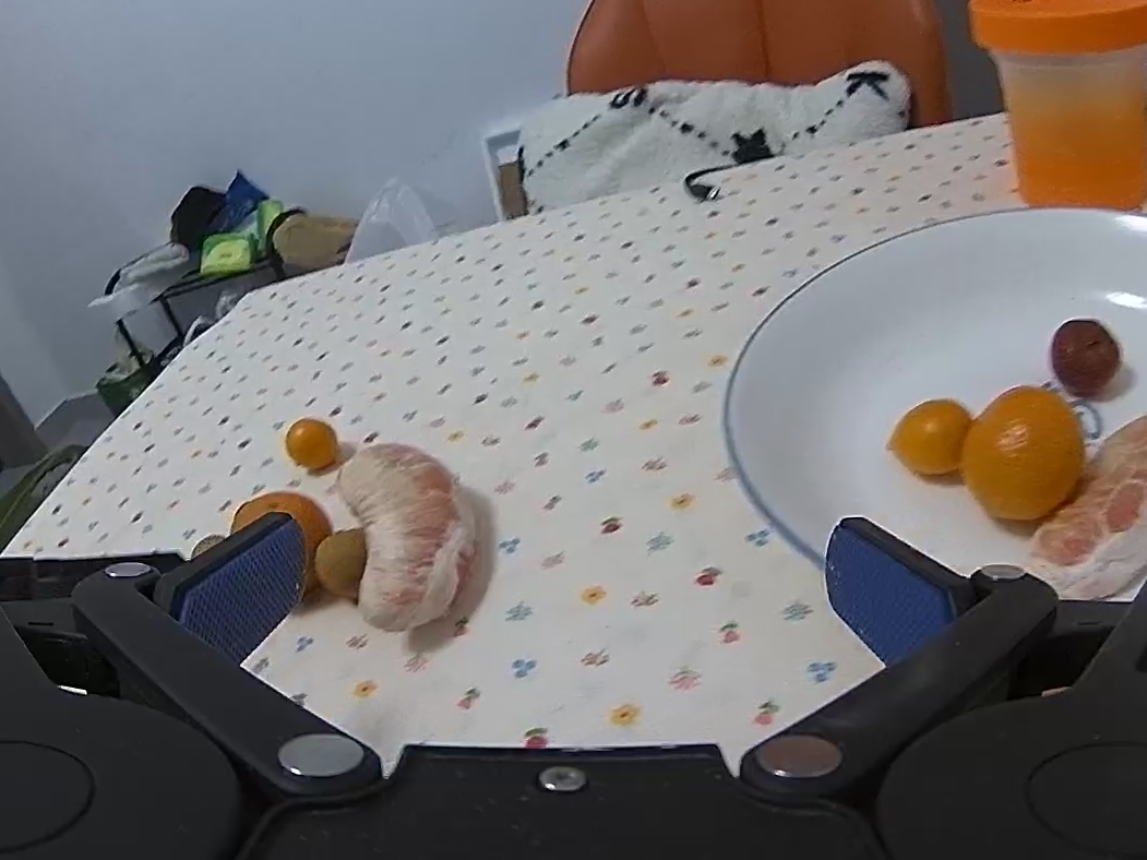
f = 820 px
- Does the peeled segment at x=408, y=503 measure wider than 0.09 metres across?
(A) Yes (B) No
- B
- Using depth, how far is the peeled segment at x=408, y=503 from the small orange at x=1027, y=444?
(A) 0.06 metres (B) 0.40 metres (C) 0.11 metres (D) 0.21 metres
- D
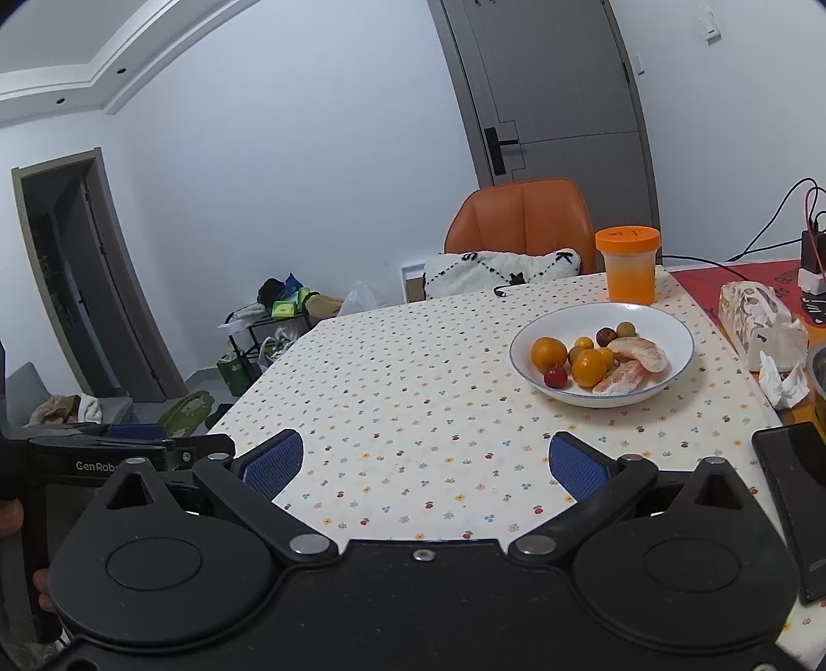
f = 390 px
- Does the small round orange fruit at x=549, y=352 measure wider than 0.06 metres across?
(A) No (B) Yes
- A
- Using depth, how far is the white plate at x=572, y=322 from the small round orange fruit at x=549, y=352?
(A) 0.06 metres (B) 0.04 metres (C) 0.10 metres
- C
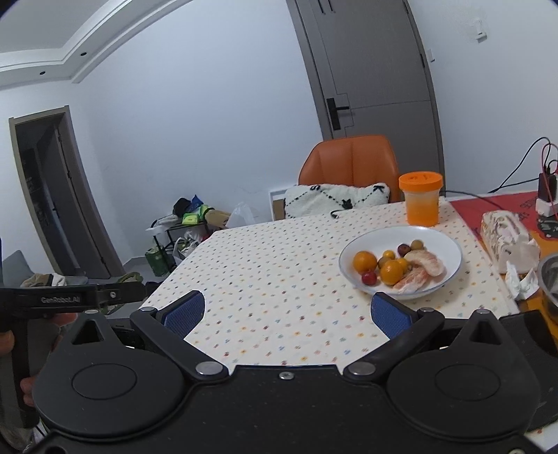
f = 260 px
- Using depth, how far is the white plate at x=380, y=240 from the orange-lidded cup at x=421, y=188?
(A) 0.04 metres (B) 0.15 metres (C) 0.02 metres (D) 0.08 metres
- B
